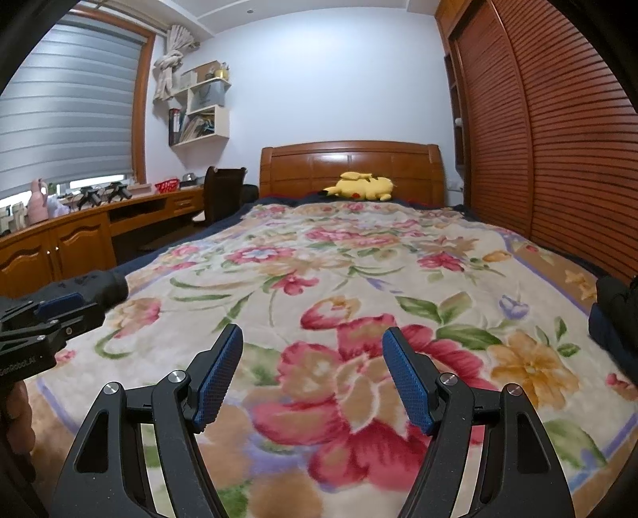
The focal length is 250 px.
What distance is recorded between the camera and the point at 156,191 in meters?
1.69

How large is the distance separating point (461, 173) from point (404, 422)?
208.4 cm

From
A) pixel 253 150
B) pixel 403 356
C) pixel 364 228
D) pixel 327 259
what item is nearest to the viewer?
pixel 403 356

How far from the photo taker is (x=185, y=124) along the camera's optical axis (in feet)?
5.85

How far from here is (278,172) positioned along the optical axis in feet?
6.25

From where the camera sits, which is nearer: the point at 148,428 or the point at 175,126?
the point at 148,428

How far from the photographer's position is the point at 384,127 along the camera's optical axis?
171.9 cm

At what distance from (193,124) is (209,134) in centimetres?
22.8

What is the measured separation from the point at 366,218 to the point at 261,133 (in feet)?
4.23

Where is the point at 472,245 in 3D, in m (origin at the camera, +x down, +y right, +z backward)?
(-0.060, 0.516, -0.665)

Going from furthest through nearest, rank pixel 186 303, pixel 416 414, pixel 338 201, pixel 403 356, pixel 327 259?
pixel 338 201
pixel 327 259
pixel 186 303
pixel 403 356
pixel 416 414

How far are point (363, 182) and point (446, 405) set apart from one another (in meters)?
1.70

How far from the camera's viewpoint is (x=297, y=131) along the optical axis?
186.0cm

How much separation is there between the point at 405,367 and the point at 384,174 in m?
1.87

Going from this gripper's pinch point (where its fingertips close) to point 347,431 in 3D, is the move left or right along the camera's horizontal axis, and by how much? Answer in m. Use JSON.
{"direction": "right", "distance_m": 0.031}

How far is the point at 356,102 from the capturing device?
1.69 meters

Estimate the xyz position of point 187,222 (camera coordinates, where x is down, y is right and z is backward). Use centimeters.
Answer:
(-33.5, -99.5, -176.3)

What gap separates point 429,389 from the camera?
69mm

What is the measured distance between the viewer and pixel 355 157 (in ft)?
5.81

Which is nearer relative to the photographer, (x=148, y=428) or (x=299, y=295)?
(x=148, y=428)

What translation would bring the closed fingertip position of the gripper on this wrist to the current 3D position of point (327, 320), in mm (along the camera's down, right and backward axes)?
(54, 24, -256)

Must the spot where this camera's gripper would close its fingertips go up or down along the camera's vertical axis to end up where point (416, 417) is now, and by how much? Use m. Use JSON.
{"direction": "down", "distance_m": 0.018}

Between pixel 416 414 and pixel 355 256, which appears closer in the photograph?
pixel 416 414

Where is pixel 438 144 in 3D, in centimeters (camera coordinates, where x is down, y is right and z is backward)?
(-99.4, 105.0, -166.8)

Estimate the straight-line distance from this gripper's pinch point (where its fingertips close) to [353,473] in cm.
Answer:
13.3

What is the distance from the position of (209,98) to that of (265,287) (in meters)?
2.08

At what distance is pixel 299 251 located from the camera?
0.77 m
